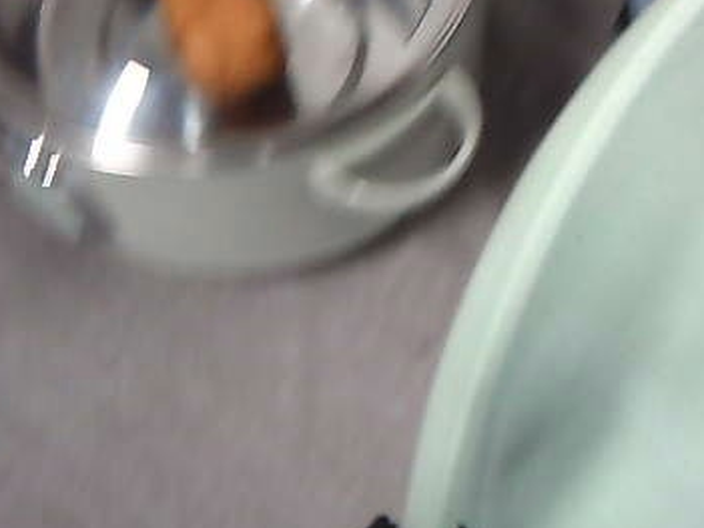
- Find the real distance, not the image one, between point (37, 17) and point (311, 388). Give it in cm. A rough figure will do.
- About 21 cm.
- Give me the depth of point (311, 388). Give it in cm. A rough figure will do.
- About 44 cm.
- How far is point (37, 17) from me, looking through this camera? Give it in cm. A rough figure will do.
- About 44 cm.
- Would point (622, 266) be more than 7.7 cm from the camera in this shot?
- Yes.
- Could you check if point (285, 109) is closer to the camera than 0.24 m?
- No.
